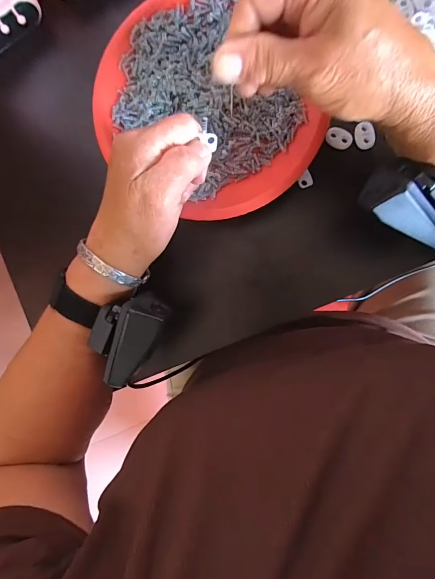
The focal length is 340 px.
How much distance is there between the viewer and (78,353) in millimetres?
251

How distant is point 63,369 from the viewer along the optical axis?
24.9 cm

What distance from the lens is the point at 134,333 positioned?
22.6cm

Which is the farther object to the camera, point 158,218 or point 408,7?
point 408,7

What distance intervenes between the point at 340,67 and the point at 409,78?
0.039 metres

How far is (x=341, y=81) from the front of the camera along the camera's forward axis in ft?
0.618

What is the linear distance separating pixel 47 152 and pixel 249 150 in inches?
13.73

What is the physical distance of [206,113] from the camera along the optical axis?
0.296 metres

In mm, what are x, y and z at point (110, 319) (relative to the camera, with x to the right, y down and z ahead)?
(-73, 20, 230)

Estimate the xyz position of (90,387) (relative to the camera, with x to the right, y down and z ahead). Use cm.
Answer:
(-10.1, 7.7, 26.9)

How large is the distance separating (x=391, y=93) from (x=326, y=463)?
199 mm

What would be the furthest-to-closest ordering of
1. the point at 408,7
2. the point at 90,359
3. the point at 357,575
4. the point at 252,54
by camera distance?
the point at 408,7, the point at 90,359, the point at 252,54, the point at 357,575

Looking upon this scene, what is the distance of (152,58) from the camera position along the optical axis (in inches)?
11.70

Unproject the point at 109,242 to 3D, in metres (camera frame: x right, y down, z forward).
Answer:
(-0.072, -0.031, 0.227)

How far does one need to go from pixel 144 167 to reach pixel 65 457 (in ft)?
0.794

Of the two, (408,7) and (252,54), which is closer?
(252,54)

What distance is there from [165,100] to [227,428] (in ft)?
0.880

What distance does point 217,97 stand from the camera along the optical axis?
29.4 cm

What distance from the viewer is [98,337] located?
0.766 feet

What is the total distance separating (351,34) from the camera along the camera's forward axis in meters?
0.175

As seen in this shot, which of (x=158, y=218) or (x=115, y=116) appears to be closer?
(x=158, y=218)

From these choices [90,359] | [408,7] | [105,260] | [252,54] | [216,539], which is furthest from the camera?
[408,7]
